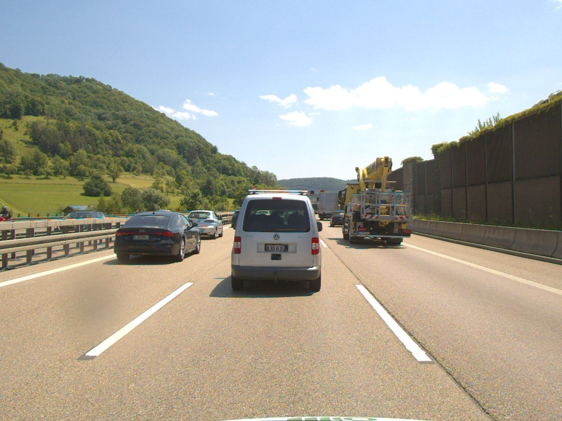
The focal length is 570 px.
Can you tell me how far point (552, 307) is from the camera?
9.11 metres

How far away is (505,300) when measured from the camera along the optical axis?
972cm

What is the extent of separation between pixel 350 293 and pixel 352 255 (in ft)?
29.0

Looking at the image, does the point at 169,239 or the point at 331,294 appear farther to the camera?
the point at 169,239

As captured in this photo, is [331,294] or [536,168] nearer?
[331,294]

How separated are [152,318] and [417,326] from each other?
3745mm

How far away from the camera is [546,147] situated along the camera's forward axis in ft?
75.9

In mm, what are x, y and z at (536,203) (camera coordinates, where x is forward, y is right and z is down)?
(24157, 11079, -294)

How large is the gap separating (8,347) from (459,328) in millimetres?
5475

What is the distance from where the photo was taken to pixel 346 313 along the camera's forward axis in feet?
28.1

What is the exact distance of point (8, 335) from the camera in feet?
22.9

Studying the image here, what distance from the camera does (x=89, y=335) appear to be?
7040mm

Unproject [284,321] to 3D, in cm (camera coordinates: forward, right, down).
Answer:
(798, 6, 148)

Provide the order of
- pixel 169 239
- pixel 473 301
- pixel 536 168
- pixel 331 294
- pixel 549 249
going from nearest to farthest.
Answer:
pixel 473 301, pixel 331 294, pixel 169 239, pixel 549 249, pixel 536 168

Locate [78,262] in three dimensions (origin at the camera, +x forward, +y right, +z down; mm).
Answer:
(16728, -5869, 1441)

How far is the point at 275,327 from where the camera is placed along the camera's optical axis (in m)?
7.57

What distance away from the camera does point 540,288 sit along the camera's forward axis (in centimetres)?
1133

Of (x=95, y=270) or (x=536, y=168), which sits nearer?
(x=95, y=270)

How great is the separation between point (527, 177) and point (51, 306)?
21.9 m

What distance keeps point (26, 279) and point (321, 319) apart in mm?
7629

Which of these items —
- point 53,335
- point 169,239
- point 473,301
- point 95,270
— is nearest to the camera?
point 53,335

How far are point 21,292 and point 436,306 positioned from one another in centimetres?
752

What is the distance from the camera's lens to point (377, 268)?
1514cm
